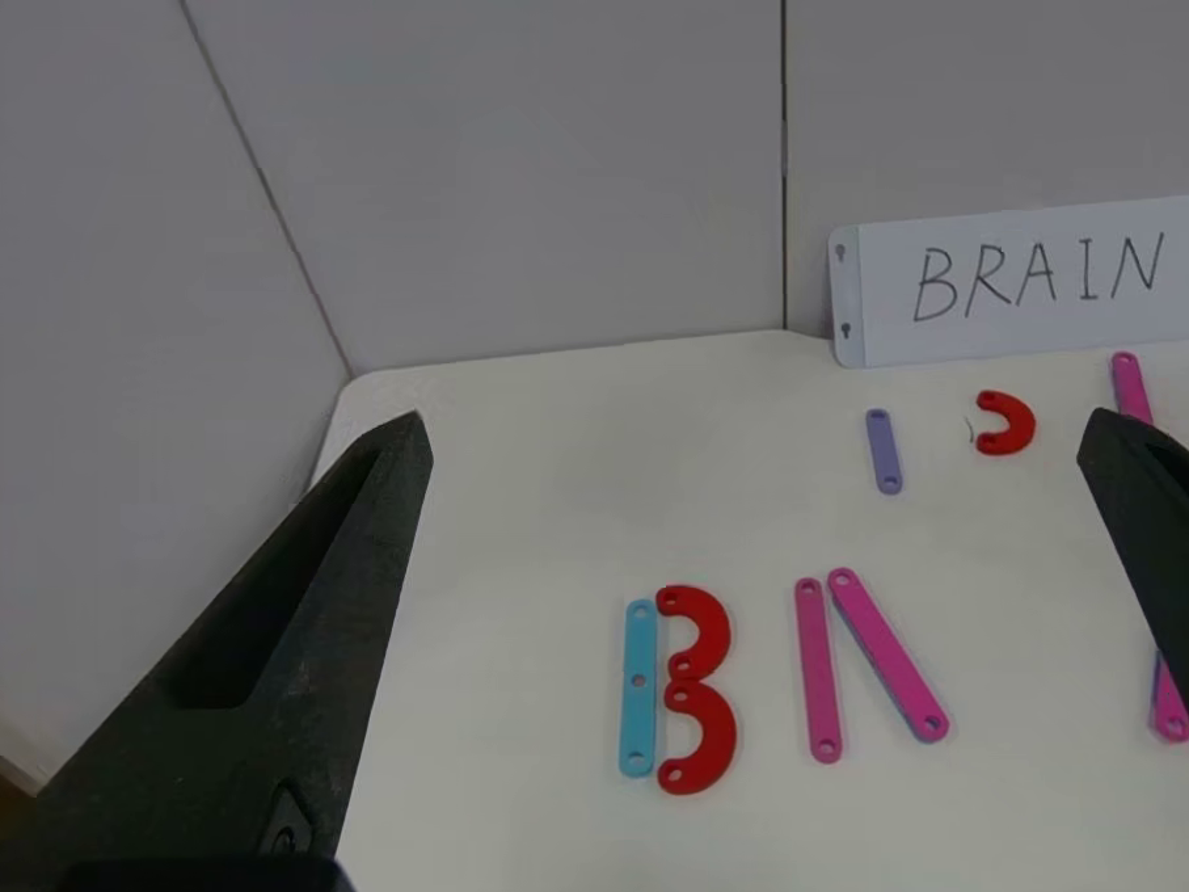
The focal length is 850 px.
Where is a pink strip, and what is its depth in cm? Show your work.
Location: (909, 690)
Edge pixels: (832, 570), (939, 739)
Size in pixels = √((939 - 832)² + (739 - 570)²) = 200 px
True size ≈ 12.4 cm
Depth = focal length × true size / size in pixels = 850 × 12.4 / 200 = 52.7 cm
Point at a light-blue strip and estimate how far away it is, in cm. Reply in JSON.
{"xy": [640, 684], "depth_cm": 51.5}
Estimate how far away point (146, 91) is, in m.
0.507
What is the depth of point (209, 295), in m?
0.568
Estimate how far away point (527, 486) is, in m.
0.644
